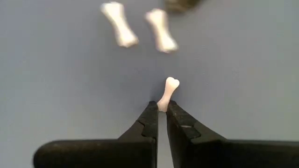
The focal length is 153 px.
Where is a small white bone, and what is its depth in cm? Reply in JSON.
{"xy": [167, 93], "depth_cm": 10.5}
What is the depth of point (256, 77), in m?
0.107
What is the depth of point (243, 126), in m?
0.119
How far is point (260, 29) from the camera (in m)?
0.098
